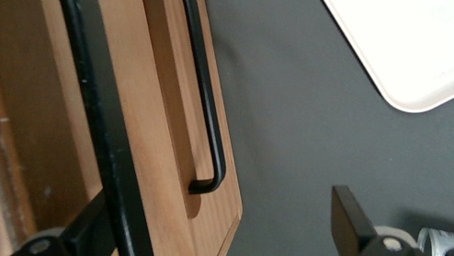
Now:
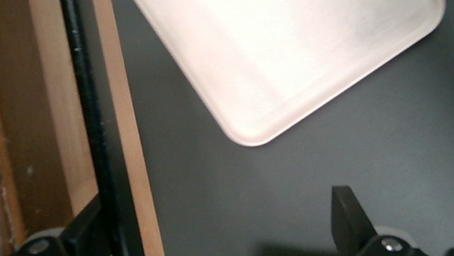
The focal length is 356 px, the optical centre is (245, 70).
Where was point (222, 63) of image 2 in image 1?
[386, 21]
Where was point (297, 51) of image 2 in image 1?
out of view
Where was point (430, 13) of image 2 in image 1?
out of view
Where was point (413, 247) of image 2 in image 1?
on the gripper
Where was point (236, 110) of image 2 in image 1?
[396, 74]
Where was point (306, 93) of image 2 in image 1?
out of view
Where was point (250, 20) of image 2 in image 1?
out of view
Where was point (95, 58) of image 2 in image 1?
moved
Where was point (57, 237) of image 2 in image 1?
on the gripper
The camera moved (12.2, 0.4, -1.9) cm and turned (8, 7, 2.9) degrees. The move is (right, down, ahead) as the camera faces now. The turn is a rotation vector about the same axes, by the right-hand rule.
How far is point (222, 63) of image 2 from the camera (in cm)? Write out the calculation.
Match in image 1: (386, 21)
Lens distortion: small
Corrected for the turn = (386, 21) rotated by (-8, -7, -2.9) degrees = (335, 66)
Parallax in x = 335 - 222 = 113 px
Pixels from centre = 335 - 245 = 90 px
Depth = (focal length * move right - pixels from centre * move ahead) / parallax = (356 * 12.2 - 90 * (-1.9)) / 113 = (4343.2 - (-171)) / 113 = 4514.2 / 113 = 39.9 cm
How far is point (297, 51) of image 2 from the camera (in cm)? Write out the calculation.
Match in image 1: out of view, so can't triangulate
Estimated depth ≈ 38.9 cm
